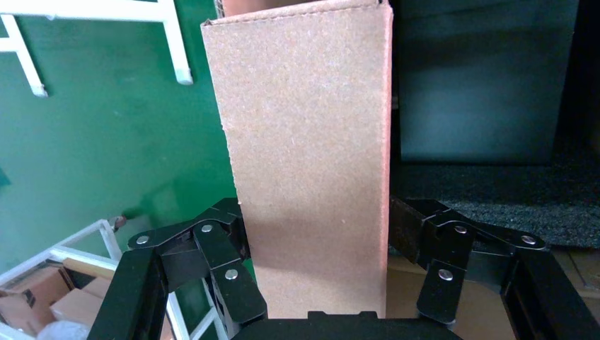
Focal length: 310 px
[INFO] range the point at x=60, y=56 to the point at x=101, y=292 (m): 1.2
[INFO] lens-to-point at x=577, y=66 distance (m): 0.4
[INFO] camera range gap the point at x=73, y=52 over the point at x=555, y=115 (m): 1.2
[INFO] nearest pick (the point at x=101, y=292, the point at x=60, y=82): point at x=101, y=292
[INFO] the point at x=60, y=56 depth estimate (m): 1.6
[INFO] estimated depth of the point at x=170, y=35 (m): 1.3
